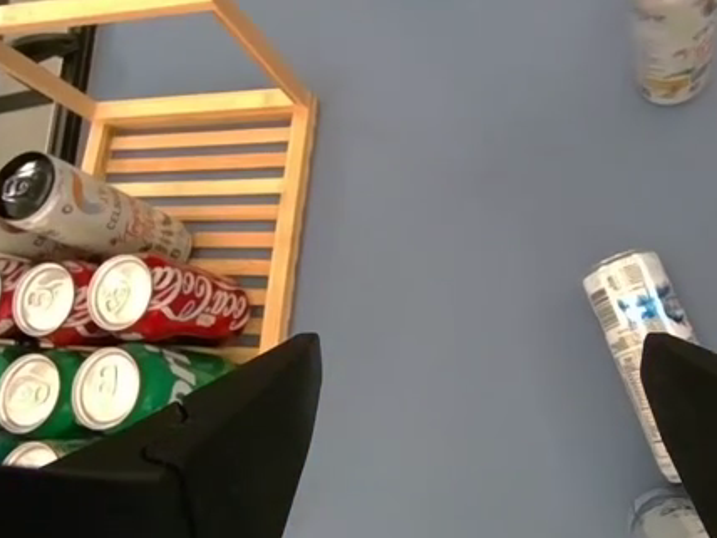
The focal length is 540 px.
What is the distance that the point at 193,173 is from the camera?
572 millimetres

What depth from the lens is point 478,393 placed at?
0.424 meters

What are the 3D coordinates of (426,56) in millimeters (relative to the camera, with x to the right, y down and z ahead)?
(66, -204, 514)

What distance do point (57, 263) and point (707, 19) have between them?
1.607 ft

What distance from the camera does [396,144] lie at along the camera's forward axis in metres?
0.503

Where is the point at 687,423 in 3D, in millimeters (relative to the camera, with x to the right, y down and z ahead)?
(55, 26, 84)

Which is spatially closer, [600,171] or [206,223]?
[600,171]

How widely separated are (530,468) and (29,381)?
0.368 m

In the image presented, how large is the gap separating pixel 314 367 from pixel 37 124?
2.052 m

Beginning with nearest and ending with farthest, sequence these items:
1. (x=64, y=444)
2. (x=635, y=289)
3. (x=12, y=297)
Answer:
(x=635, y=289) < (x=64, y=444) < (x=12, y=297)

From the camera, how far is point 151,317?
402 mm

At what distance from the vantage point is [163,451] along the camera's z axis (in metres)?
0.065

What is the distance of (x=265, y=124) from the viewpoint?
0.555 metres

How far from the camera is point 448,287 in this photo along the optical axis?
0.453 m

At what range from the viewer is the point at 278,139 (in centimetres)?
54.2

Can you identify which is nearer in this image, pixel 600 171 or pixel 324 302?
pixel 600 171

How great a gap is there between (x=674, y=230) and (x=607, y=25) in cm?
19.9

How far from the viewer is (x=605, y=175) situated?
1.400ft

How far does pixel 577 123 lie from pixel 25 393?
1.549ft

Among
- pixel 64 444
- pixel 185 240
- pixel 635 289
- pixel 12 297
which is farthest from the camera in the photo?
pixel 185 240

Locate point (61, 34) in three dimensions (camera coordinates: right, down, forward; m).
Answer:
(-0.335, -0.268, 0.661)

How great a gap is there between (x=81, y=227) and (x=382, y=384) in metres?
0.261

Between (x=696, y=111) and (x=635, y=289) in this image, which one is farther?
(x=696, y=111)
